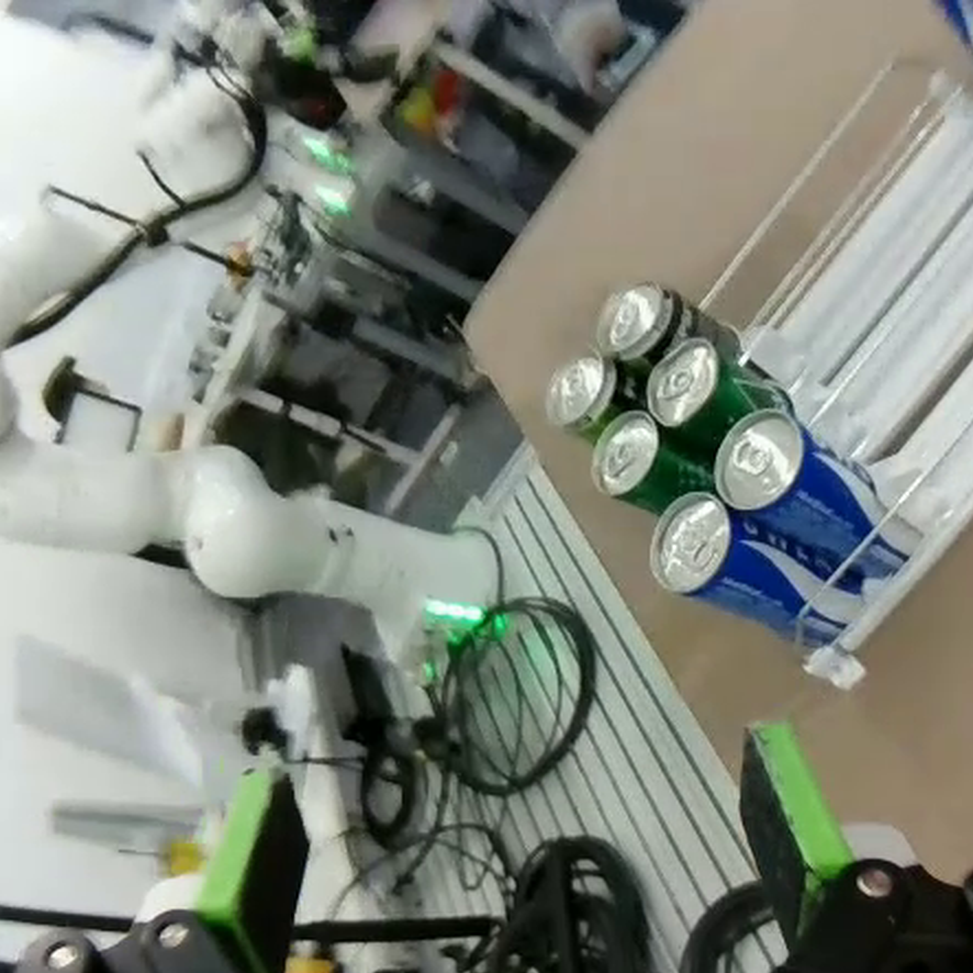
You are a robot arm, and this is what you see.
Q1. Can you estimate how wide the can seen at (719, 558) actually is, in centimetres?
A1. Probably around 4.5 cm.

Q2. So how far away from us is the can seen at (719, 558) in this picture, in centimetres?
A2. Close to 37.9 cm.

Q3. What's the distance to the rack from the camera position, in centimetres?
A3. 46.6 cm from the camera.

